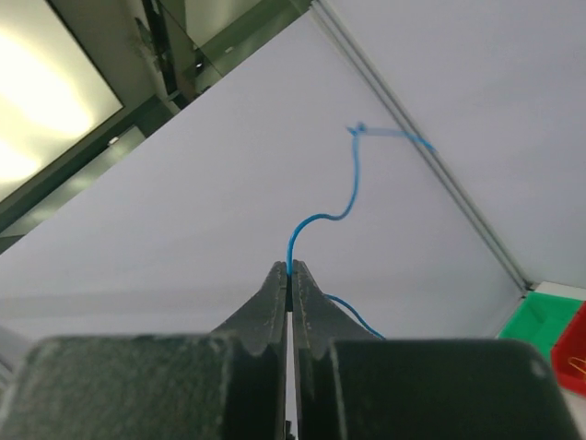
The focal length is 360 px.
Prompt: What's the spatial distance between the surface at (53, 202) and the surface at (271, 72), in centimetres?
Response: about 332.9cm

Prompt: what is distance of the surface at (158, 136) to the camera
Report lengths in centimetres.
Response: about 77.3cm

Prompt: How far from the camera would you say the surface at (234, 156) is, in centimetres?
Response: about 81.8cm

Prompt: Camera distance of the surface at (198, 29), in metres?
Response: about 2.912m

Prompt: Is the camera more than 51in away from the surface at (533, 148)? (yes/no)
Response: no

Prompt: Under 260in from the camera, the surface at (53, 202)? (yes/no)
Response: yes

